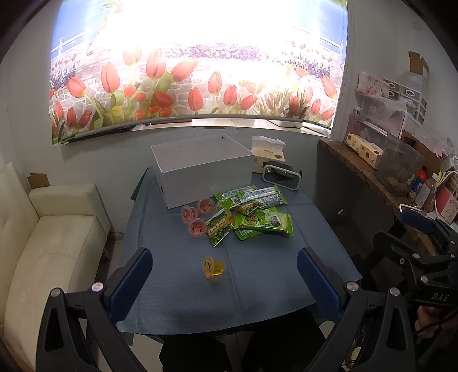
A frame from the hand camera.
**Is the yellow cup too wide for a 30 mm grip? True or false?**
true

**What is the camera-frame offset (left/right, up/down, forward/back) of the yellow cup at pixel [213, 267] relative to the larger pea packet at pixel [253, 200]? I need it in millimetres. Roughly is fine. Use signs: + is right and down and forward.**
-98, 132, -135

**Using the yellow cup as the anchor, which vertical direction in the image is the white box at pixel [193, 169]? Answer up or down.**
up

